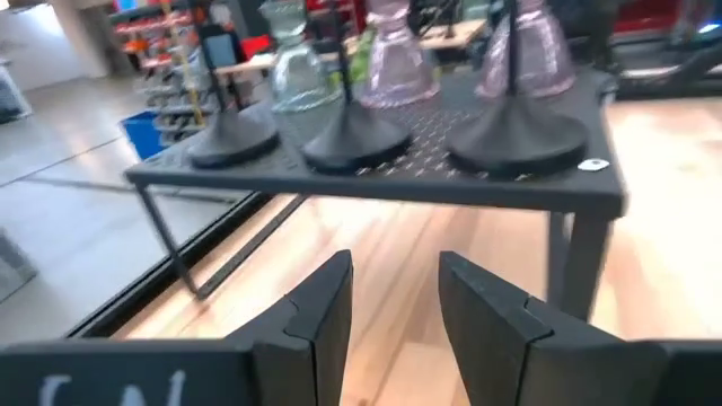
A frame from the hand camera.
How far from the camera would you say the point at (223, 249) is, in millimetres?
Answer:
The depth is 406 millimetres.
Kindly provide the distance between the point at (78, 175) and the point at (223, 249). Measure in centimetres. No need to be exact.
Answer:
They're about 371 centimetres apart.
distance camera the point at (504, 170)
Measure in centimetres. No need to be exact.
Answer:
About 17 centimetres.
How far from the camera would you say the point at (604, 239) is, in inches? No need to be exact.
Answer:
6 inches, roughly.
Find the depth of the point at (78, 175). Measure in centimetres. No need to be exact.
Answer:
The depth is 323 centimetres.
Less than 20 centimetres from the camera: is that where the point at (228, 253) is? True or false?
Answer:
false
